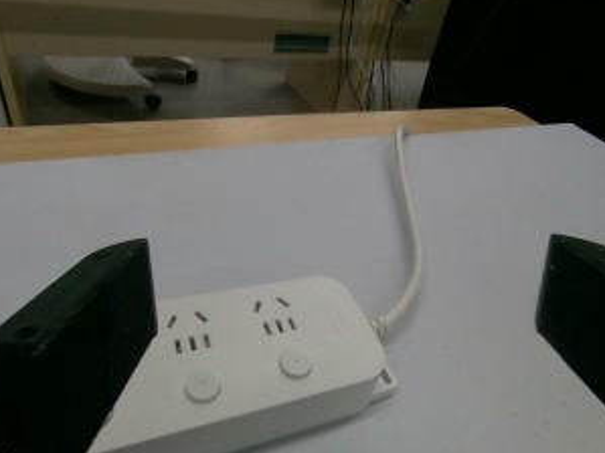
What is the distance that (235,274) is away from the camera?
0.909 ft

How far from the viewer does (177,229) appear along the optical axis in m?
0.297

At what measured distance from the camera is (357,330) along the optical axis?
220 mm

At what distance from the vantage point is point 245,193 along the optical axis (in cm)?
34.4

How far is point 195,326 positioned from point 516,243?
276 mm

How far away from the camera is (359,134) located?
1.639ft

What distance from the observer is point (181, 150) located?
16.09 inches

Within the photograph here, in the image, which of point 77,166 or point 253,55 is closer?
point 77,166

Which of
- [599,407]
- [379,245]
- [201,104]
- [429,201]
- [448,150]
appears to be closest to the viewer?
[599,407]

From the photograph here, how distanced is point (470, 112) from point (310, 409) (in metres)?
0.540

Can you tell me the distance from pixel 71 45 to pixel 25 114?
33.2 cm

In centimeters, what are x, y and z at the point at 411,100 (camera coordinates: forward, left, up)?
(180.3, -44.7, 51.7)

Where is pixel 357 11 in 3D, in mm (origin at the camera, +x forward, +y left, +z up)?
(1427, -177, 699)

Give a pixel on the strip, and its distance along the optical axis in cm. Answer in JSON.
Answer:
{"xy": [255, 352], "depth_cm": 19.9}

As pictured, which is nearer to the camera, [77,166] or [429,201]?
[77,166]

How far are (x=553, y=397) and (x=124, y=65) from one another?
1.695m

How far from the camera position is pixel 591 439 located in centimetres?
23.0

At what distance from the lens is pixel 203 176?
35.0 centimetres
